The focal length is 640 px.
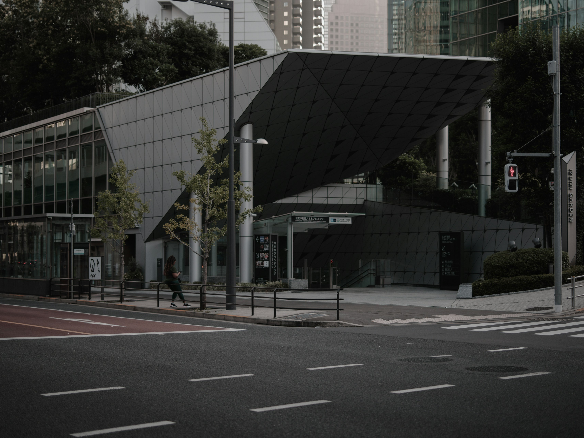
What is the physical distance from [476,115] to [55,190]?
37611mm

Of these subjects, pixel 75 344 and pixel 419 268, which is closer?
pixel 75 344

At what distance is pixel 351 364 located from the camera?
10448 mm

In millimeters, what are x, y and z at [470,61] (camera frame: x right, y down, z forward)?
(9241, -8166, 33419)

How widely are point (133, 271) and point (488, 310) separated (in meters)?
27.0

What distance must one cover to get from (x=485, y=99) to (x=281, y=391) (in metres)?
32.4

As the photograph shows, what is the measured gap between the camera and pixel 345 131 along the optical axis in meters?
40.1

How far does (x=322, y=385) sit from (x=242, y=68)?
1037 inches

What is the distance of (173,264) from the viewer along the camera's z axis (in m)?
22.8

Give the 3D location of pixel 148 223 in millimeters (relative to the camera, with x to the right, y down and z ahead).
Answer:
(-9342, 312, 41778)

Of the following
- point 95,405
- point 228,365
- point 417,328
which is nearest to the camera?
point 95,405

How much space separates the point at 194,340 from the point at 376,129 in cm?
2964

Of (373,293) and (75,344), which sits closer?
(75,344)

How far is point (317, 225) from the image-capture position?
36.0 meters

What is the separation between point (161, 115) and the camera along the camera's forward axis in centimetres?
3955

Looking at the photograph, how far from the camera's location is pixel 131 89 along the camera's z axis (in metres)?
70.8

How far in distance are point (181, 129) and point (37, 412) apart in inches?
1274

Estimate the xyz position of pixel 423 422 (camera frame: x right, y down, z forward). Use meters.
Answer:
(1.33, 2.06, 6.54)

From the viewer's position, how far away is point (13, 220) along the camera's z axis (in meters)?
33.9

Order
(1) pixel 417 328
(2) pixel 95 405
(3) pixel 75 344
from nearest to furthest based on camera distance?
(2) pixel 95 405, (3) pixel 75 344, (1) pixel 417 328

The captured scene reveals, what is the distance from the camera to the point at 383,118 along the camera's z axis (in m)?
39.9

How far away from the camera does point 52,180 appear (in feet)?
159

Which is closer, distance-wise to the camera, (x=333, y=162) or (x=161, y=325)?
(x=161, y=325)
